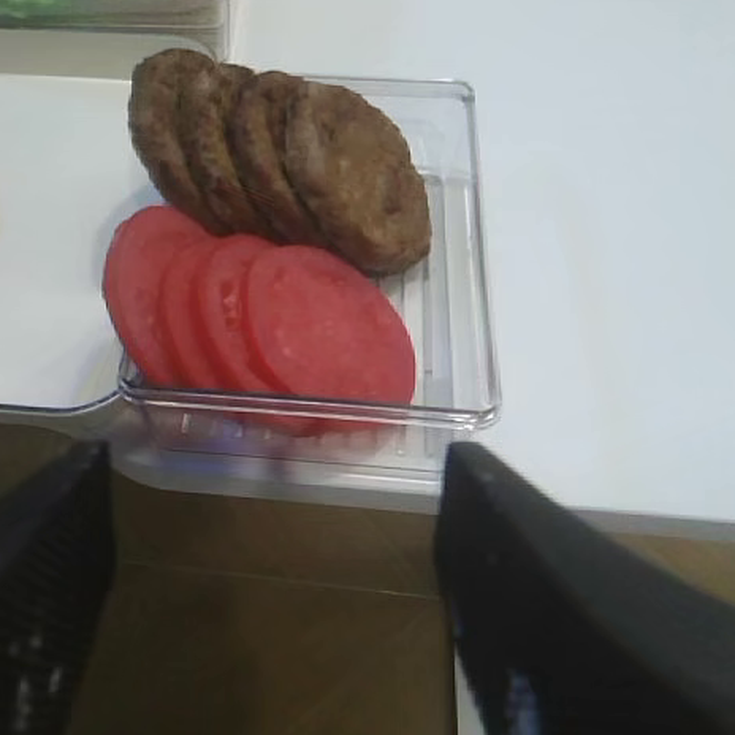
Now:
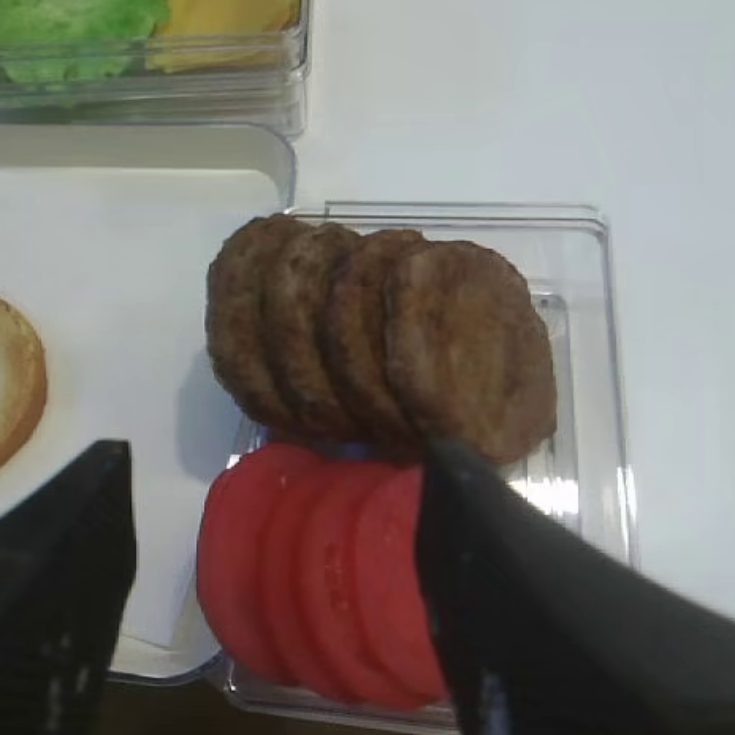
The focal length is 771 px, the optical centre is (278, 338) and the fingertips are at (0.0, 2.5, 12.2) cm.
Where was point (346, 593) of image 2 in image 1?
[239, 320]
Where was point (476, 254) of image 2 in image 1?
[364, 105]
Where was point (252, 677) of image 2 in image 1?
[150, 381]
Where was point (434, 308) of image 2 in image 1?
[328, 123]
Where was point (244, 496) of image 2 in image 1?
[148, 238]
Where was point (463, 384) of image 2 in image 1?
[350, 183]
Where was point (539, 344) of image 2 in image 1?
[417, 188]
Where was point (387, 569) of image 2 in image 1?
[277, 307]
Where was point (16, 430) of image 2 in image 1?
out of view
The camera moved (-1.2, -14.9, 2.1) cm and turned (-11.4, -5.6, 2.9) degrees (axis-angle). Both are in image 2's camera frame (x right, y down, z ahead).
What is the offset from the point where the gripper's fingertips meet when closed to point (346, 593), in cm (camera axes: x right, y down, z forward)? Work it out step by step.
In image 1: (239, 320)
Lens distortion: small
Without the rotation = (239, 320) rotated by (11.4, 5.6, -2.9) degrees = (310, 164)
Parallax in y = 164 - 593 = -429 px
Pixels from centre = 164 - 338 = -174 px
Depth = (focal length * move down - pixels from centre * move ahead) / parallax = (771 * (-14.9) - (-174) * 2.1) / (-429) = (-11487.9 - (-365.4)) / (-429) = -11122.5 / (-429) = 25.9 cm
Right of the camera = (x - centre x) * depth / focal length = (346 - 278) * 25.9 / 771 = 2.3 cm
Down from the camera = (y - centre y) * depth / focal length = (593 - 338) * 25.9 / 771 = 8.6 cm
Offset = (right, down, depth) - fingertips = (2.3, 8.6, 25.9) - (0.0, 2.5, 12.2) = (2.3, 6.1, 13.7) cm
Between the fingers? no
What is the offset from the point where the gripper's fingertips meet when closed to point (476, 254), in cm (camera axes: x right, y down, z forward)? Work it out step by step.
In image 1: (364, 105)
Lens distortion: small
Without the rotation = (364, 105) rotated by (11.4, 5.6, -2.9) degrees = (435, -88)
Parallax in y = -88 - 254 = -342 px
Pixels from centre = -88 - 338 = -426 px
Depth = (focal length * move down - pixels from centre * move ahead) / parallax = (771 * (-14.9) - (-426) * 2.1) / (-342) = (-11487.9 - (-894.6)) / (-342) = -10593.3 / (-342) = 31.0 cm
Right of the camera = (x - centre x) * depth / focal length = (476 - 278) * 31.0 / 771 = 8.0 cm
Down from the camera = (y - centre y) * depth / focal length = (254 - 338) * 31.0 / 771 = -3.4 cm
Offset = (right, down, depth) - fingertips = (8.0, -3.4, 31.0) - (0.0, 2.5, 12.2) = (8.0, -5.9, 18.8) cm
Between the fingers? no
